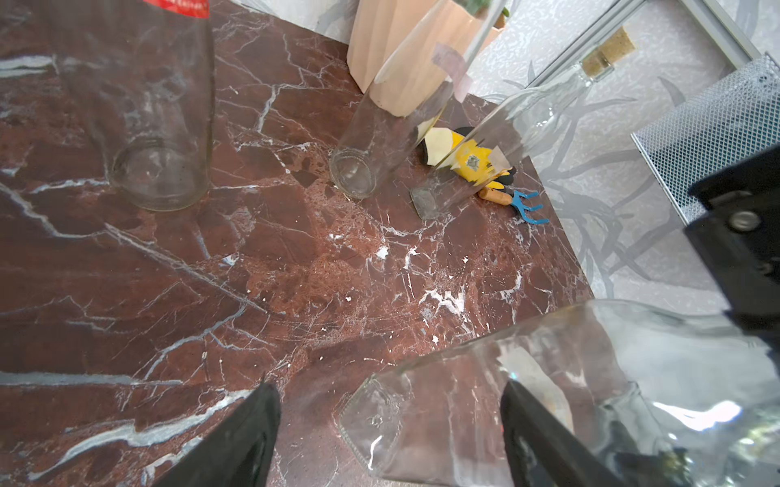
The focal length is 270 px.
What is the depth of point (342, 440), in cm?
25.3
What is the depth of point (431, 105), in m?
0.26
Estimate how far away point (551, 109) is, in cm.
28.0
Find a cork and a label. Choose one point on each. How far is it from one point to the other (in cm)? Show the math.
Cork: pixel (616, 48), depth ≈ 23.6 cm
Label: pixel (448, 58), depth ≈ 22.4 cm
Offset in the image plane ≈ 14.9 cm
Depth offset = 23.6 - 22.4 = 1.2 cm
Straight-line distance = √(offset in the image plane² + depth offset²) = √(14.9² + 1.2²) = 14.9 cm
